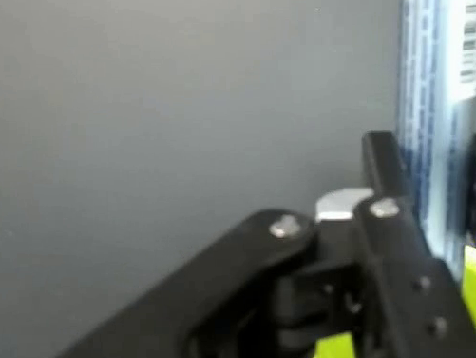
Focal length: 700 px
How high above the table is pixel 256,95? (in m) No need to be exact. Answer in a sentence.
It's 0.00 metres up.

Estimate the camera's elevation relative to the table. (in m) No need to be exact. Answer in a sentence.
It's 0.35 metres up.

